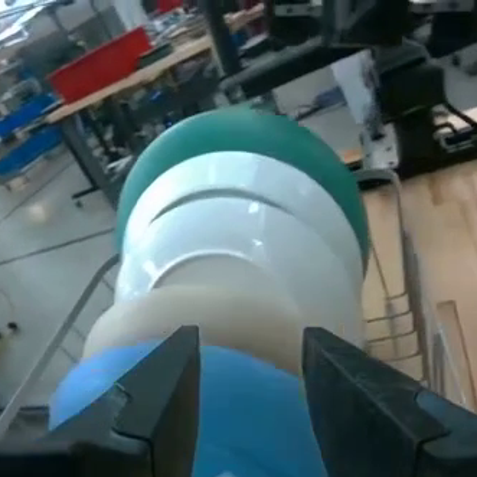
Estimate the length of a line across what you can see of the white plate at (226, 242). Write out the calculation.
Physical size ≈ 18.7 cm
Edges: (137, 242), (352, 281)
Size in the image = √((352 - 137)² + (281 - 242)²) = 219 px
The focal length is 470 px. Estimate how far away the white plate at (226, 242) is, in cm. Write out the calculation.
Distance from the camera = focal length · physical size / size in the image = 470 · 18.7 / 219 = 40.1 cm
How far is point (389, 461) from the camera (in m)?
0.066
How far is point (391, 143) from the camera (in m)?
0.668
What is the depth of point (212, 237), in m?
0.388
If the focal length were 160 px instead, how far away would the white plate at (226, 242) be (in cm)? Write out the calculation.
Distance from the camera = focal length · physical size / size in the image = 160 · 18.7 / 219 = 13.7 cm
